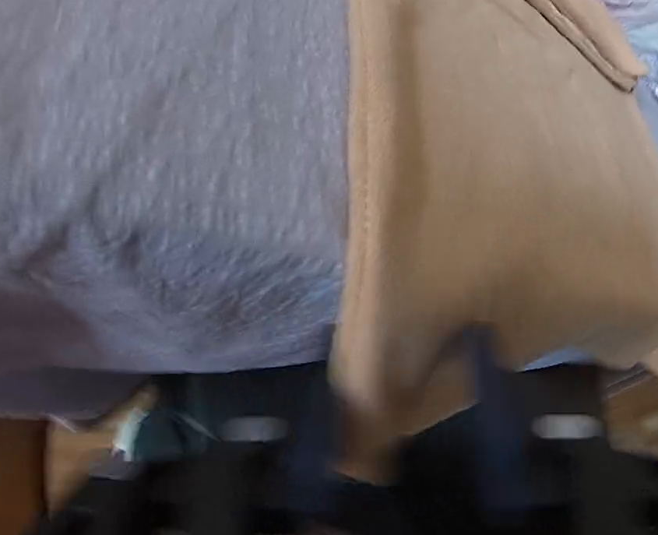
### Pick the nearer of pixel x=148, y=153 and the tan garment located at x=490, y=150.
Pixel x=148, y=153

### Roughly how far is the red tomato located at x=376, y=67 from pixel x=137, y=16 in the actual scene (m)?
Not found

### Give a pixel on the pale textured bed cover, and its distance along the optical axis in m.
x=62, y=65, 0.070 meters

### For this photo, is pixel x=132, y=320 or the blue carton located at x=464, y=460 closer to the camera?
Not in this picture

